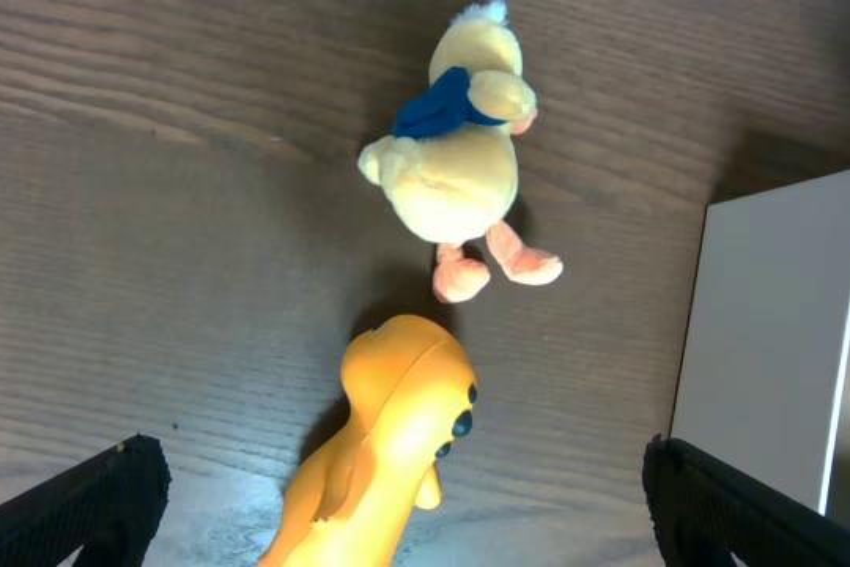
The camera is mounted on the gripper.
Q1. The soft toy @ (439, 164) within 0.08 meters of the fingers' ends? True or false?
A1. false

